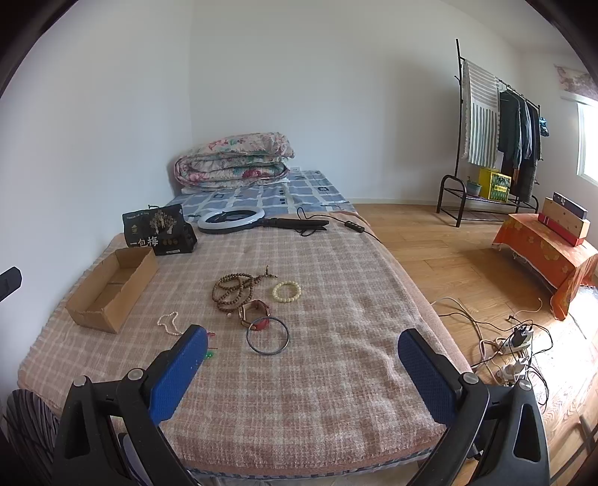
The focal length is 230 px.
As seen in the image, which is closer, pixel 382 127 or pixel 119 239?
pixel 119 239

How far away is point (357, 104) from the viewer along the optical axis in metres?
1.52

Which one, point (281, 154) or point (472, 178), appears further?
point (472, 178)

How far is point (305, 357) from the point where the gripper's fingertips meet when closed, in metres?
0.23

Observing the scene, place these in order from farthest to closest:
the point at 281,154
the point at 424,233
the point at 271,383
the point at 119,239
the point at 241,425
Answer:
the point at 424,233
the point at 281,154
the point at 119,239
the point at 271,383
the point at 241,425

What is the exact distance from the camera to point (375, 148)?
68.13 inches

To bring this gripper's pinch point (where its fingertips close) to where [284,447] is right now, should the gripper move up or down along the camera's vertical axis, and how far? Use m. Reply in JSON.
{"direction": "down", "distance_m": 0.186}

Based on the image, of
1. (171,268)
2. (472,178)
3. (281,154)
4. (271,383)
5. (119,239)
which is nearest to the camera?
(271,383)

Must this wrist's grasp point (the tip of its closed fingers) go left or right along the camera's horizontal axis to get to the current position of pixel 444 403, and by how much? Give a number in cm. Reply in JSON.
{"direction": "right", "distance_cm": 4.9}

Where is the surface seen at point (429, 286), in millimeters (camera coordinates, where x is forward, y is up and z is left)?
(971, -130, -615)

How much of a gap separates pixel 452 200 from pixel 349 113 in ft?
4.45

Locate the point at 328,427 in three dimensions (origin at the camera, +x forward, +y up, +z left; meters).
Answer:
(0.228, -0.209, -0.035)

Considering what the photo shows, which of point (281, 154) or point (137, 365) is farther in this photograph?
point (281, 154)

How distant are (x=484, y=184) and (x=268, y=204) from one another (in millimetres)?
1959

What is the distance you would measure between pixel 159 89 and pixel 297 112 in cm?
105.0

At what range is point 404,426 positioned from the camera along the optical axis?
0.21m

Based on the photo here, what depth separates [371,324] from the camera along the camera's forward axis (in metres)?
0.38

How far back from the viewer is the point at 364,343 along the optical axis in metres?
0.35

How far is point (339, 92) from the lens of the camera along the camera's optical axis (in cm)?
146.3

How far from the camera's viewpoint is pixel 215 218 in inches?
32.89

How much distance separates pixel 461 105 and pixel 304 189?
5.045 ft

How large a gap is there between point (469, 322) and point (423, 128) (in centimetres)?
175.6

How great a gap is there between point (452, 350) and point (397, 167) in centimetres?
190.4

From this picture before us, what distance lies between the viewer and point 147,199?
0.98 metres

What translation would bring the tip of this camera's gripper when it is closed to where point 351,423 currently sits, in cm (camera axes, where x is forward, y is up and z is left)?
(10.1, -17.0, -6.4)

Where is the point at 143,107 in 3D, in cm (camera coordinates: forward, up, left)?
(79.6, 79.7, 82.6)

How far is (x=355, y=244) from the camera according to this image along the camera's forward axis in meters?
0.62
